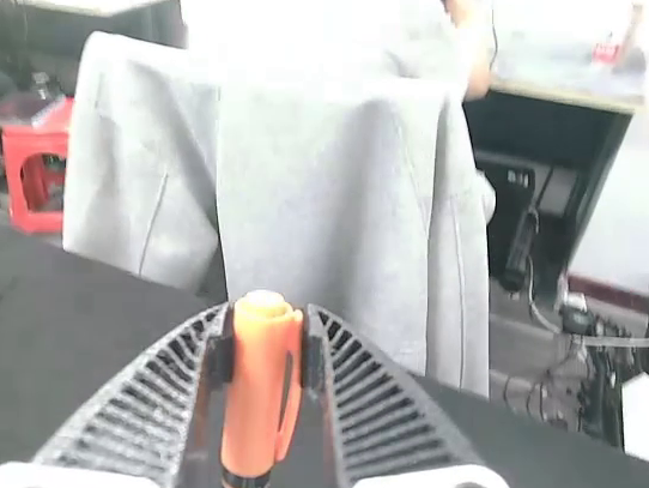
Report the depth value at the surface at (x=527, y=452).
Around 46.7 cm.
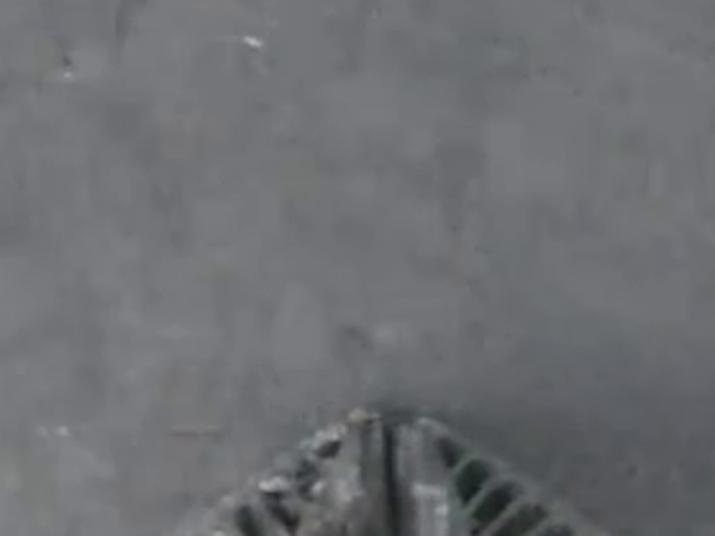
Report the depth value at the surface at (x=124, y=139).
Around 13.9 cm.
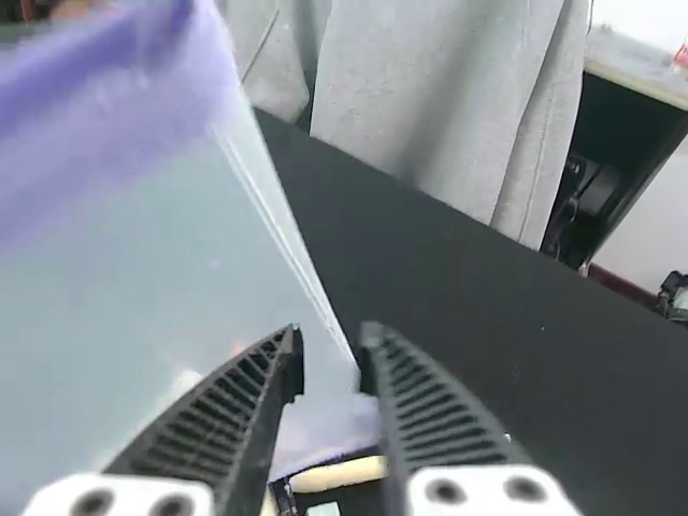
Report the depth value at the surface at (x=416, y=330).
Around 34.8 cm.
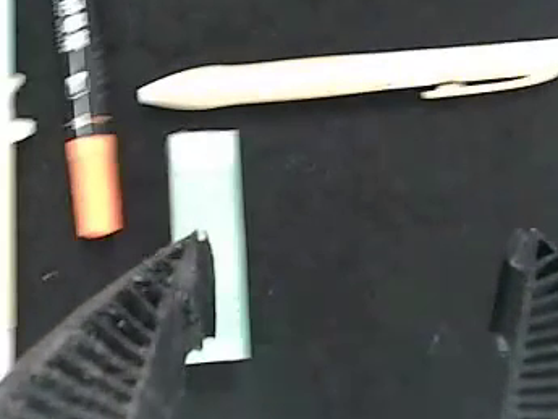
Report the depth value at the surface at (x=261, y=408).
Around 20.7 cm.
